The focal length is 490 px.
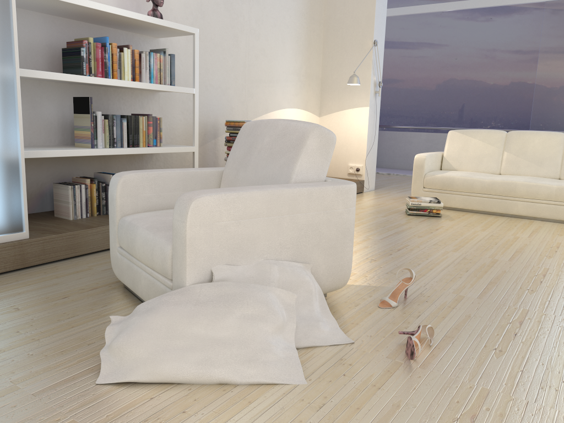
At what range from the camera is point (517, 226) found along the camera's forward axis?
4.40 metres

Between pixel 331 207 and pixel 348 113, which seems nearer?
pixel 331 207

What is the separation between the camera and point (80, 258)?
294 cm

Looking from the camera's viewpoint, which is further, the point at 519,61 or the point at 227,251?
the point at 519,61

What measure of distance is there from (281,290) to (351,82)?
4.15 metres

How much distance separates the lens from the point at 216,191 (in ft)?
6.03

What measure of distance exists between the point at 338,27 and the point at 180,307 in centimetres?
538

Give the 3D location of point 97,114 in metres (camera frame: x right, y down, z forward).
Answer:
(-1.24, -0.65, 3.28)

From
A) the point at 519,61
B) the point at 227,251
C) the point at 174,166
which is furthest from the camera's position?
the point at 519,61

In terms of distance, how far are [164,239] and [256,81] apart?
369 cm

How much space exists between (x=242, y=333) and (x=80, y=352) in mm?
610

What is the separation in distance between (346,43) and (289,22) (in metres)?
0.88

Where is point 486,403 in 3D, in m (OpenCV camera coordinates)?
(0.63, 0.60, 1.52)

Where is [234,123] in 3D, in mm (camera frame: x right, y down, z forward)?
(-448, -832, 4595)

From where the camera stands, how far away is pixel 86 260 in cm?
289

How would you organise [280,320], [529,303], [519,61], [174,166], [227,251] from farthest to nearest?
[519,61]
[174,166]
[529,303]
[227,251]
[280,320]

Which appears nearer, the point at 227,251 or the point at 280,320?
the point at 280,320

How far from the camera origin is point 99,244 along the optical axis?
306cm

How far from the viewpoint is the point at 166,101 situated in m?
4.29

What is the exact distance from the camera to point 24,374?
5.24ft

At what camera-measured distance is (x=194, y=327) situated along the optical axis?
5.36 ft

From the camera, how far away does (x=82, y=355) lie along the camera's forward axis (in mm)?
1736

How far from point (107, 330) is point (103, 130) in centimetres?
199
